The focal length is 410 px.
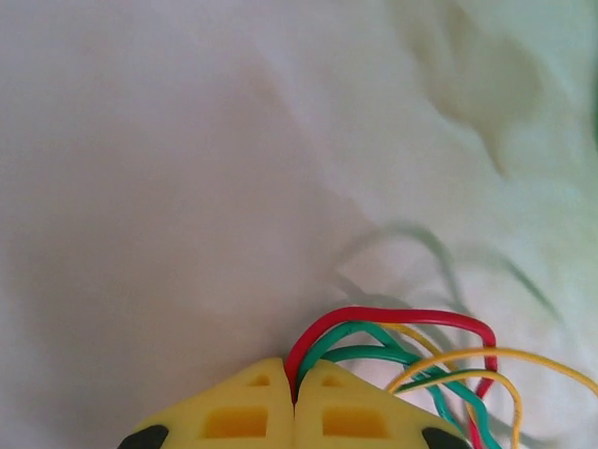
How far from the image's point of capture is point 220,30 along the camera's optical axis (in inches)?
2.87

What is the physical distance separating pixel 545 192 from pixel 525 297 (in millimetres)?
32

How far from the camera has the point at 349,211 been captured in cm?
9.2

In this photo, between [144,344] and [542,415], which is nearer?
[144,344]

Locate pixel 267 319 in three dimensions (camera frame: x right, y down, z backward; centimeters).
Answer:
(-0.7, 2.1, -9.1)

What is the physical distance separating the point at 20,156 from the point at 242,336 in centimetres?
5.4

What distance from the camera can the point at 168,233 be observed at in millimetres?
78

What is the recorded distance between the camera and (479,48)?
9.6cm

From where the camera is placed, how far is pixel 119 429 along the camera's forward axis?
83 mm

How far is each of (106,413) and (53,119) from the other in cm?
5.8

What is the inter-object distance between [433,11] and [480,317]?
8.2 cm

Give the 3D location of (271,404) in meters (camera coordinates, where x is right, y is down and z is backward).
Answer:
(-0.005, 0.032, -0.071)

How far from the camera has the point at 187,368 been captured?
86mm

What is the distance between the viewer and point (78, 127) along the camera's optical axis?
0.068 meters

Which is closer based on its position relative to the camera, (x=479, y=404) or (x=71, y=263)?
(x=71, y=263)

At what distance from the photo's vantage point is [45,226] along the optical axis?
0.069 meters

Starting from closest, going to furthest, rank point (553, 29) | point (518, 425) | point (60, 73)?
1. point (60, 73)
2. point (553, 29)
3. point (518, 425)
